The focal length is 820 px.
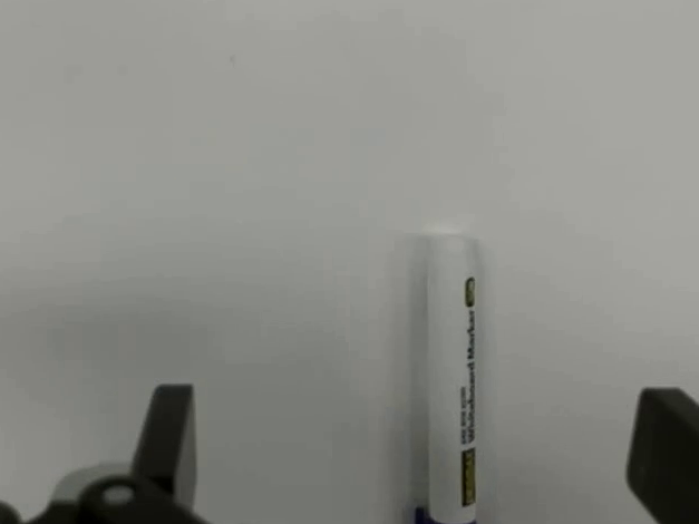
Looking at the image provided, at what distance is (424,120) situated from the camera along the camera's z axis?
0.866 feet

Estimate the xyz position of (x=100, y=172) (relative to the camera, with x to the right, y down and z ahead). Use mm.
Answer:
(-80, -29, 258)

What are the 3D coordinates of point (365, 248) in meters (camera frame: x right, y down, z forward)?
(0.005, -0.004, 0.269)

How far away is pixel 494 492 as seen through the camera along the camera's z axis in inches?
11.28

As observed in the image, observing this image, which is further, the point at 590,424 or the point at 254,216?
the point at 590,424

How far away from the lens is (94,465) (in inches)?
10.65

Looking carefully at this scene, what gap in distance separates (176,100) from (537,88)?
0.368ft

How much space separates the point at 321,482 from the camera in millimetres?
281

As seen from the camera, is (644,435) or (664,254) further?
(664,254)

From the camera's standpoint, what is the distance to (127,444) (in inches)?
10.76

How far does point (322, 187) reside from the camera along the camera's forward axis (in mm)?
264

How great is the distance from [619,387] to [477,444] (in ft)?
0.166

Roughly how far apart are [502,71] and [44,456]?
0.198 m

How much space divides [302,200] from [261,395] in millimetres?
67

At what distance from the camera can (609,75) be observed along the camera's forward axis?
0.267 m

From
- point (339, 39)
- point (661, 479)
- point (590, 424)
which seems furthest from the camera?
point (590, 424)

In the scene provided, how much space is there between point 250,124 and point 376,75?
0.042m

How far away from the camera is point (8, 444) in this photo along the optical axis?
27.0 cm

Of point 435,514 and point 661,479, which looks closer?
point 661,479

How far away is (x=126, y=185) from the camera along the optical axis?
0.259 m

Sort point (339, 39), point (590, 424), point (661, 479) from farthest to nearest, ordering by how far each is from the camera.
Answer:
point (590, 424), point (339, 39), point (661, 479)

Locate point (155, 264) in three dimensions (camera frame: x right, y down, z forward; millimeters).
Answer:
(-64, 1, 264)

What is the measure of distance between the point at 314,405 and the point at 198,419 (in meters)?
0.040
